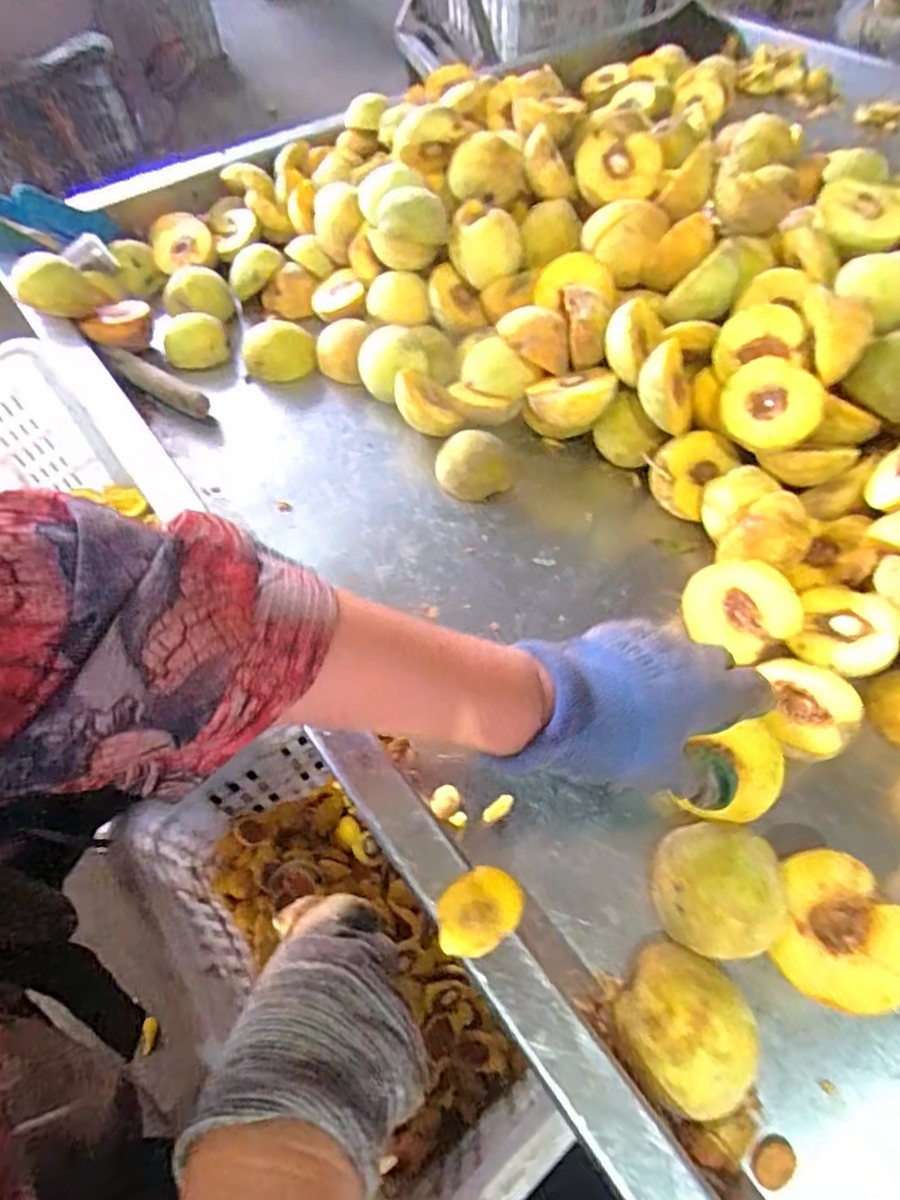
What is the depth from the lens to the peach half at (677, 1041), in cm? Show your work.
Edge pixels: (685, 949), (686, 1120)
True size parallel to the image plane: about 7.5 cm
Size in pixels = sqrt((686 - 685)^2 + (1120 - 949)^2) = 171 px
Focal length: about 610 px
Depth = focal length * true size / size in pixels = 610 * 7.5 / 171 = 26.8 cm
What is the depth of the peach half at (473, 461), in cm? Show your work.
Edge pixels: (434, 465), (513, 465)
True size parallel to the image plane: about 6.0 cm
Size in pixels = 513 - 434 = 79 px
Depth = focal length * true size / size in pixels = 610 * 6.0 / 79 = 46.3 cm
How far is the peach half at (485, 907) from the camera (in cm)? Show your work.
Edge pixels: (479, 866), (479, 959)
True size parallel to the image plane: about 3.9 cm
Size in pixels = 959 - 866 = 93 px
Depth = focal length * true size / size in pixels = 610 * 3.9 / 93 = 25.6 cm
